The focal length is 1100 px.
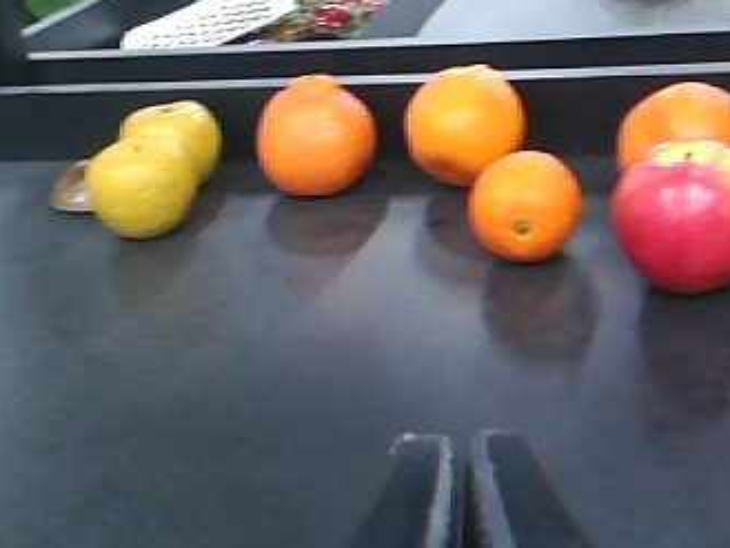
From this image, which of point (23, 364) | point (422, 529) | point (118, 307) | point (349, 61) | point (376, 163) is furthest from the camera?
point (349, 61)

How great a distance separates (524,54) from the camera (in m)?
0.998

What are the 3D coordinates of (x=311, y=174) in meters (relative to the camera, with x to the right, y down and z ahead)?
(-0.043, -0.081, 0.892)

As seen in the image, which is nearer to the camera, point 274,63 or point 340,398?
point 340,398

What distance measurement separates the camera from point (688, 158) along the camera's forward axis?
653 mm

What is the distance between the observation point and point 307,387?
658 mm

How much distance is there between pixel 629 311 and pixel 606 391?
0.292ft

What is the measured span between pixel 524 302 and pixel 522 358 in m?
0.068

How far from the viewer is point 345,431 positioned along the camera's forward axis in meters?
0.612

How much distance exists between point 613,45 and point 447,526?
92.9cm

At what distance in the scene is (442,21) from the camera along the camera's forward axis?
1366mm

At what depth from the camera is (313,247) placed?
2.744ft

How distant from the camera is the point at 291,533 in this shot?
1.779ft

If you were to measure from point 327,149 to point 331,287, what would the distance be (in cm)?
15.6

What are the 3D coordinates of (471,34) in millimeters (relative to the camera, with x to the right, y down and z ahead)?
(125, -285, 1293)

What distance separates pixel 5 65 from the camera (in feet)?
3.842

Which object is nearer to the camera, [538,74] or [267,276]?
[267,276]

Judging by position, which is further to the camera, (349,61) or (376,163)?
(349,61)

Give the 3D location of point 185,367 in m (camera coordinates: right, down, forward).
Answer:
(-0.112, 0.058, 0.702)

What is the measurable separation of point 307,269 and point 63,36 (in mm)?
707

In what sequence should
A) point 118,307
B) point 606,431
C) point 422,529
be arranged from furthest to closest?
point 118,307 → point 606,431 → point 422,529

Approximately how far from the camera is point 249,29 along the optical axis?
51.58 inches
